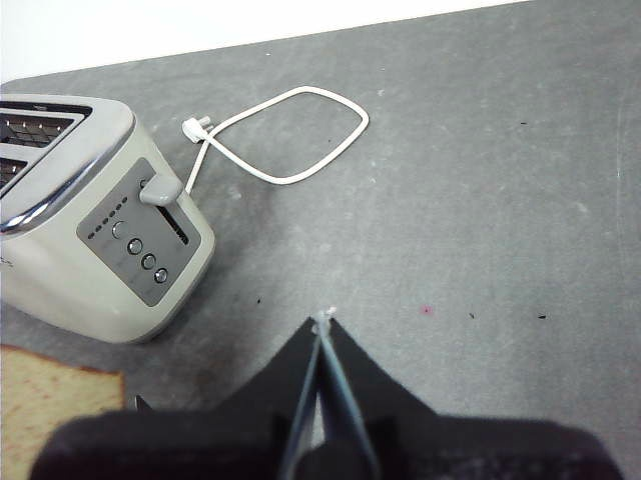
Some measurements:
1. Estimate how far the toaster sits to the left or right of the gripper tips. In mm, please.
169 mm to the left
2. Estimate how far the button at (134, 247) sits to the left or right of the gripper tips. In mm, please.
158 mm to the left
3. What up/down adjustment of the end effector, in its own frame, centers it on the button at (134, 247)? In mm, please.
68 mm down
